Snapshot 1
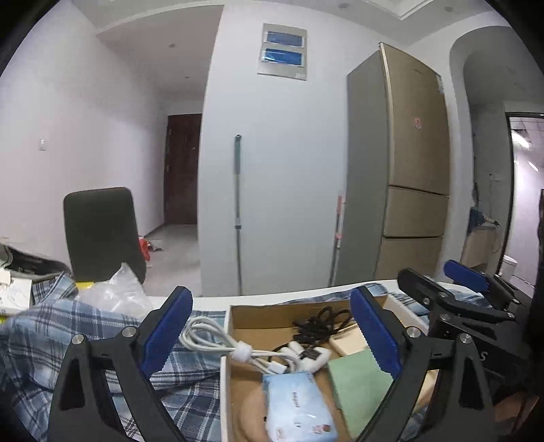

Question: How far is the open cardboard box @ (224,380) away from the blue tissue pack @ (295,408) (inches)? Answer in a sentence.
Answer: The open cardboard box @ (224,380) and the blue tissue pack @ (295,408) sit about 2.4 inches from each other.

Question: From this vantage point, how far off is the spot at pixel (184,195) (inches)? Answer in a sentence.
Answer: The camera sees the spot at pixel (184,195) at a depth of 143.1 inches.

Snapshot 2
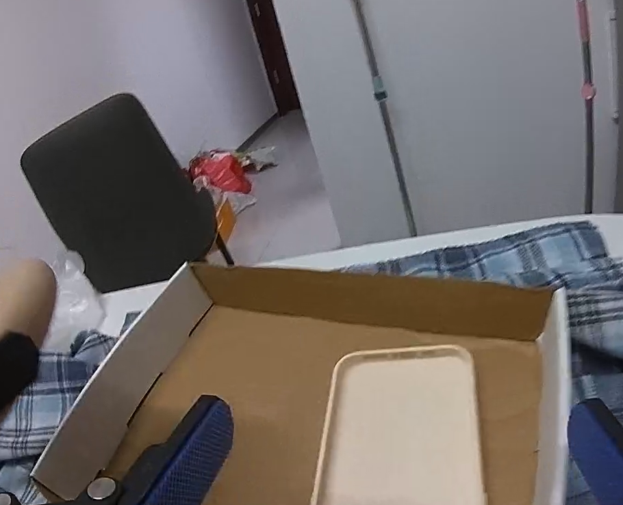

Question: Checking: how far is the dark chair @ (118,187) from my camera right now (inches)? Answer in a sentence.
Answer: The z-distance from the camera to the dark chair @ (118,187) is 36.6 inches.

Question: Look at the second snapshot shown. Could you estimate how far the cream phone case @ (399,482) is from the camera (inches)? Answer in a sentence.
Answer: The camera's distance to the cream phone case @ (399,482) comes out to 6.4 inches.

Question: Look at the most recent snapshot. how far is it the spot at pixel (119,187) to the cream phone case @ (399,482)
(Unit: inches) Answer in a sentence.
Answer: The direct distance between the spot at pixel (119,187) and the cream phone case @ (399,482) works out to 37.5 inches.

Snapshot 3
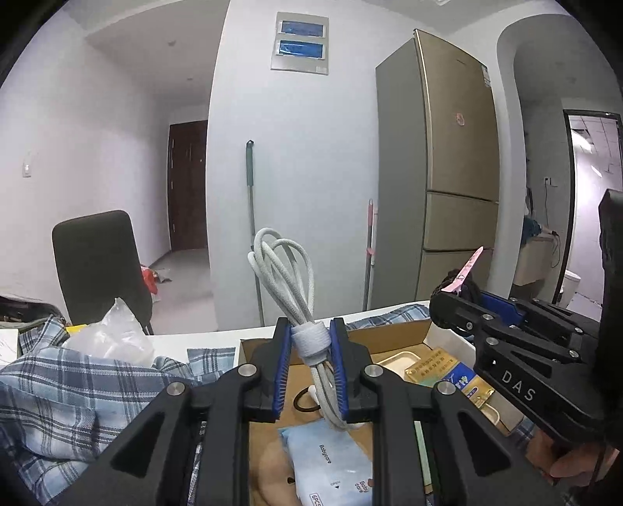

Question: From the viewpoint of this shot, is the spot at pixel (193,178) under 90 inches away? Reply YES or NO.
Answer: NO

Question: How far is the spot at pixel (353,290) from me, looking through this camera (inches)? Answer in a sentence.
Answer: The distance from the camera to the spot at pixel (353,290) is 57.3 inches.

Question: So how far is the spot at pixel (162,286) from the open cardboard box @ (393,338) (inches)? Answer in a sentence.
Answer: The vector from the spot at pixel (162,286) to the open cardboard box @ (393,338) has a length of 104.4 inches.

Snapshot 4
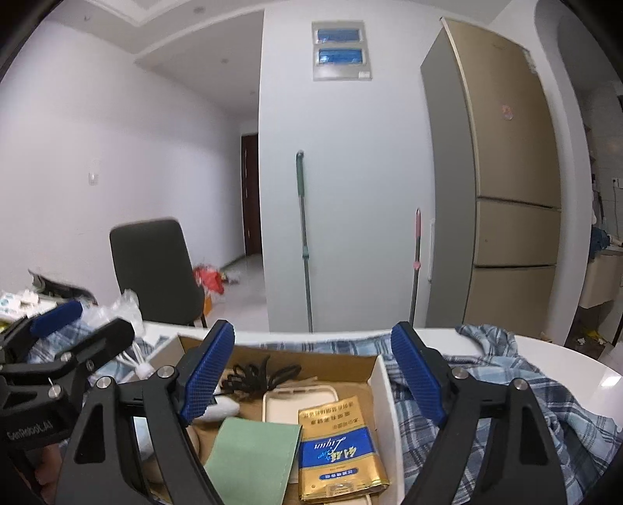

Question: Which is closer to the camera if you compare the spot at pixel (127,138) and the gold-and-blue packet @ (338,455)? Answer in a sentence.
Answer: Of the spot at pixel (127,138) and the gold-and-blue packet @ (338,455), the shallower in depth is the gold-and-blue packet @ (338,455).

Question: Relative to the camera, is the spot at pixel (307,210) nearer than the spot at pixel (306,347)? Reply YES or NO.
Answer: NO

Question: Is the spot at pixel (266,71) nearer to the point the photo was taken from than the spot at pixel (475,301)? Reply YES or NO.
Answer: NO

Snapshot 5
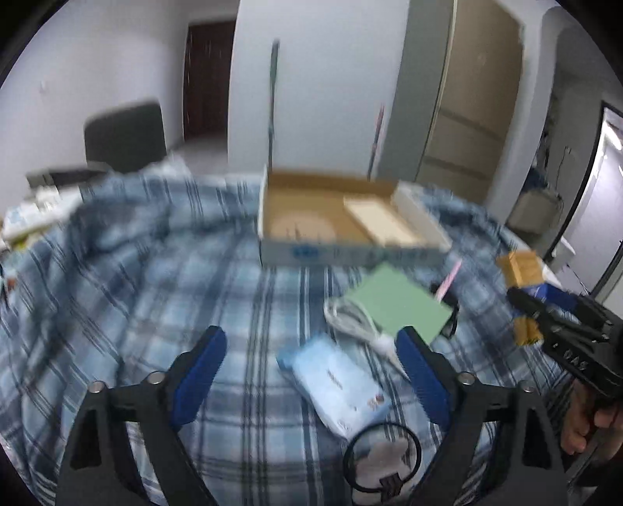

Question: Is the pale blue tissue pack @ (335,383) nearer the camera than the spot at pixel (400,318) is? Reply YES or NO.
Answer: YES

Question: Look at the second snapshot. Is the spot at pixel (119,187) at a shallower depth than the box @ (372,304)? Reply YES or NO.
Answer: NO

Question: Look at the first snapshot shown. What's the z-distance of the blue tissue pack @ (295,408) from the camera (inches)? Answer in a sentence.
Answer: In camera coordinates, the blue tissue pack @ (295,408) has a depth of 4.1 inches.

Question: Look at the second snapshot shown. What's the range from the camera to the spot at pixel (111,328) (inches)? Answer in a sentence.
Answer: Looking through the camera, the spot at pixel (111,328) is about 14.0 inches away.

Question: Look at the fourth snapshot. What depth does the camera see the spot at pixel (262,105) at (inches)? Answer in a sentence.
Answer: From the lens, the spot at pixel (262,105) is about 44.9 inches away.

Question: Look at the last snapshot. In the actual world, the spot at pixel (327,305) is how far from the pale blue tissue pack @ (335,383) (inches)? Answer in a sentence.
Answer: As the crow flies, the spot at pixel (327,305) to the pale blue tissue pack @ (335,383) is 3.0 inches.

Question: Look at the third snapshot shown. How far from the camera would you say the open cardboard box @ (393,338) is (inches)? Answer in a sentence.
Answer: In camera coordinates, the open cardboard box @ (393,338) has a depth of 10.5 inches.

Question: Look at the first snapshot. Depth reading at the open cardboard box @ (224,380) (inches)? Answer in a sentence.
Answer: The estimated depth of the open cardboard box @ (224,380) from the camera is 5.3 inches.

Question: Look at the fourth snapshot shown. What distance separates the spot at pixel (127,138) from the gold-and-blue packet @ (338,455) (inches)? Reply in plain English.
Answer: Straight-line distance, the spot at pixel (127,138) to the gold-and-blue packet @ (338,455): 91.3 inches.

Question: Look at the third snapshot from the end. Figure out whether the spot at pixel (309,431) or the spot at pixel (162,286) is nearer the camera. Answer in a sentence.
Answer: Of the two, the spot at pixel (162,286) and the spot at pixel (309,431), the one nearest the camera is the spot at pixel (309,431).

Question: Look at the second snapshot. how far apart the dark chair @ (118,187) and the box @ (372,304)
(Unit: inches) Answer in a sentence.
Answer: The dark chair @ (118,187) and the box @ (372,304) sit about 34.6 inches from each other.

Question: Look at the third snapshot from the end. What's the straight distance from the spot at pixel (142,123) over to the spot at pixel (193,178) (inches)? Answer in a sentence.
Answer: The estimated distance from the spot at pixel (193,178) to the spot at pixel (142,123) is 52.0 inches.

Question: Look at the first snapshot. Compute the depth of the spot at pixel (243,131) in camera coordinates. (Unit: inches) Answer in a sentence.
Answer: The image puts the spot at pixel (243,131) at a depth of 45.9 inches.

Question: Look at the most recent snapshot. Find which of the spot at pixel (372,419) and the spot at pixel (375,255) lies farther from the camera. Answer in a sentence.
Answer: In terms of distance to the camera, between the spot at pixel (372,419) and the spot at pixel (375,255) the larger belongs to the spot at pixel (375,255).

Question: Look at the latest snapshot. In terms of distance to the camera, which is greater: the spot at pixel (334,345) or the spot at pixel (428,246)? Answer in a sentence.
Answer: Depth comparison of the spot at pixel (334,345) and the spot at pixel (428,246): the farther is the spot at pixel (428,246).

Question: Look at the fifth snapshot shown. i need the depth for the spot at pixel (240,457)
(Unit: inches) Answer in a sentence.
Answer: Looking through the camera, the spot at pixel (240,457) is about 4.5 inches away.

